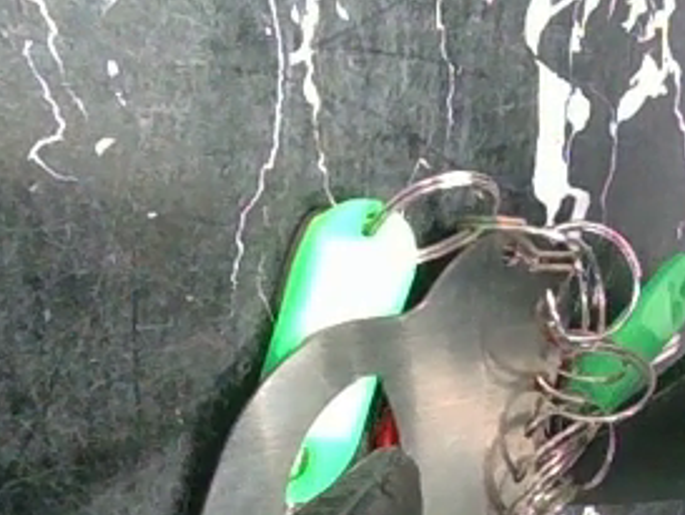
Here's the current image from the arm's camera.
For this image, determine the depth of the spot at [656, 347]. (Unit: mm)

235 mm from the camera.

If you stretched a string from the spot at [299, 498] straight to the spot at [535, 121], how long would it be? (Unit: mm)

80 mm or so.

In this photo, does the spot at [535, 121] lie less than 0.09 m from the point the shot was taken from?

no

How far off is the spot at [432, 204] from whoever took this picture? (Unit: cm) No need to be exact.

That's 19 cm.

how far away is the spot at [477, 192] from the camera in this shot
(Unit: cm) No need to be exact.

The camera is 19 cm from the spot at [477, 192].

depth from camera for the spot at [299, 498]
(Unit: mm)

The spot at [299, 498] sits about 175 mm away.

